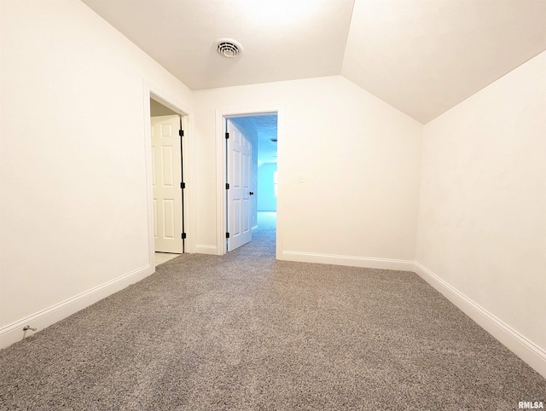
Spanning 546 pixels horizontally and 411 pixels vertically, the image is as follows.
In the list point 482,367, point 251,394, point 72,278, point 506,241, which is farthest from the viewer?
point 72,278

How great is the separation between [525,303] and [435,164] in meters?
1.38

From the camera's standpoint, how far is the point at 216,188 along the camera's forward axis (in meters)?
2.95

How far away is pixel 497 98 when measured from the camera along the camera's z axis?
54.5 inches

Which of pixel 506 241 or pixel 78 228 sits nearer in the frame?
pixel 506 241

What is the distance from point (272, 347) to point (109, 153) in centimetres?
204

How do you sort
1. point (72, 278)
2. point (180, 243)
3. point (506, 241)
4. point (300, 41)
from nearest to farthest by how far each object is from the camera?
point (506, 241)
point (72, 278)
point (300, 41)
point (180, 243)

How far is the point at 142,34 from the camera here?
6.12 feet

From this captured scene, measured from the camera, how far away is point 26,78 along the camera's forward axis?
125 centimetres

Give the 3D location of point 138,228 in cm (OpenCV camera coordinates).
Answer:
(-142, 25, 209)

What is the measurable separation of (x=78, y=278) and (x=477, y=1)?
3244 mm

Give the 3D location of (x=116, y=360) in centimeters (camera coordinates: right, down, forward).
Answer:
(-87, 86, 110)

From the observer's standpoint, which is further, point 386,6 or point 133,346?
point 386,6

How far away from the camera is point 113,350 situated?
1.16m

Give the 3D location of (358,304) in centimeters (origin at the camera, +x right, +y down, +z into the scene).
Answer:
(73, 85, 169)

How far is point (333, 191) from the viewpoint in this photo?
2598mm

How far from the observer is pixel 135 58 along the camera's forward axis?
1999 mm

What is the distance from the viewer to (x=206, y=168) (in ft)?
9.70

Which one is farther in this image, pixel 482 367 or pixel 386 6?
pixel 386 6

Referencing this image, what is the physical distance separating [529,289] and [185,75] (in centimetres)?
361

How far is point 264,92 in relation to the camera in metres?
2.67

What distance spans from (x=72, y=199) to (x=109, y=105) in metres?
0.88

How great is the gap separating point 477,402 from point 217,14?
2907mm
